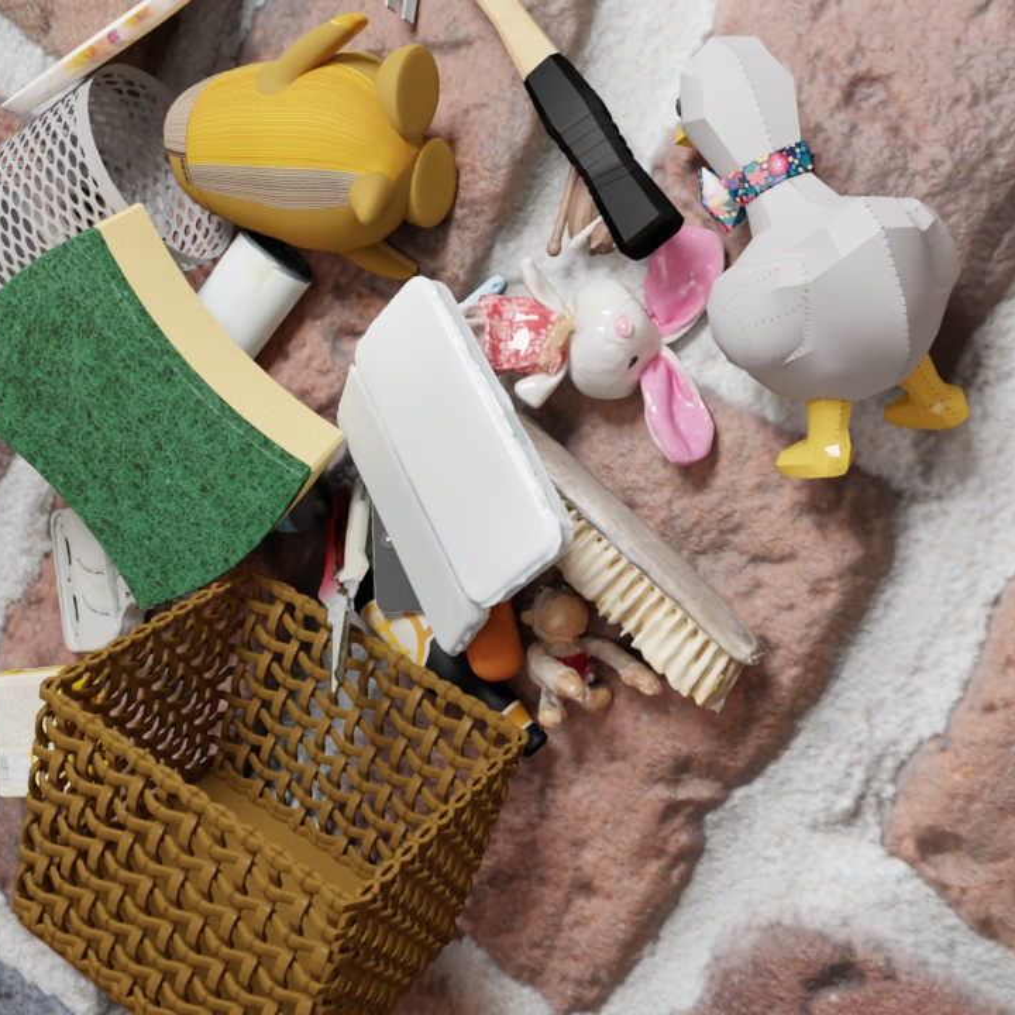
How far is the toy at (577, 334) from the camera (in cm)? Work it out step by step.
Edges: (463, 308), (705, 308)
Actual span ~ 16.3 cm
Span in pixels = 705 - 463 = 242 px
Focal length ~ 1290 px
Distance = focal length * actual span / span in pixels = 1290 * 16.3 / 242 = 86.9 cm
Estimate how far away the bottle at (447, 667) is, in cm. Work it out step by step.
Edges: (368, 599), (544, 743)
Actual span ~ 16.5 cm
Span in pixels = sqrt((544 - 368)**2 + (743 - 599)**2) = 227 px
Distance = focal length * actual span / span in pixels = 1290 * 16.5 / 227 = 93.8 cm
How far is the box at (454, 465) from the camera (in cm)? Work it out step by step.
Edges: (377, 314), (516, 593)
Actual span ~ 20.4 cm
Span in pixels = sqrt((516 - 377)**2 + (593 - 314)**2) = 312 px
Distance = focal length * actual span / span in pixels = 1290 * 20.4 / 312 = 84.3 cm
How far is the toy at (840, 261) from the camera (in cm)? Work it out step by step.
Edges: (751, 35), (813, 478)
Actual span ~ 26.3 cm
Span in pixels = sqrt((813 - 751)**2 + (478 - 35)**2) = 447 px
Distance = focal length * actual span / span in pixels = 1290 * 26.3 / 447 = 75.9 cm
